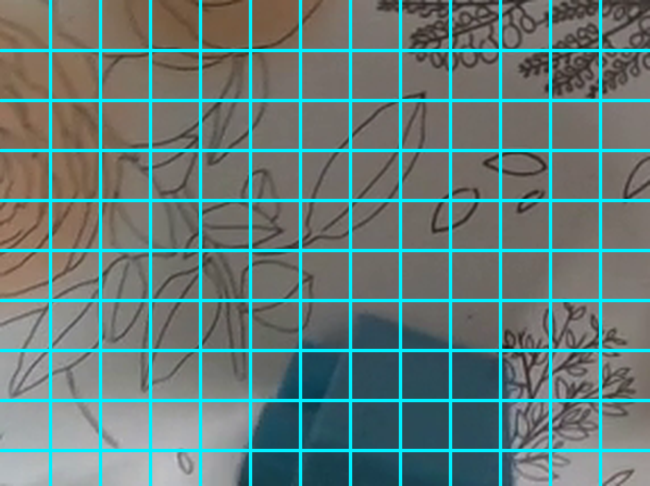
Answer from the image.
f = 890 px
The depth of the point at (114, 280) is 11.0cm.
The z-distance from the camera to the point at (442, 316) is 10.6cm.
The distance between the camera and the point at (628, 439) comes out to 10.7cm.
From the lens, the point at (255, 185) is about 10.5cm away.
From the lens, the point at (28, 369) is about 11.5cm away.
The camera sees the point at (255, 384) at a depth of 11.2cm.
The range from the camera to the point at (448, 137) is 10.0cm.
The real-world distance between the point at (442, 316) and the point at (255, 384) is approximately 2.5cm.
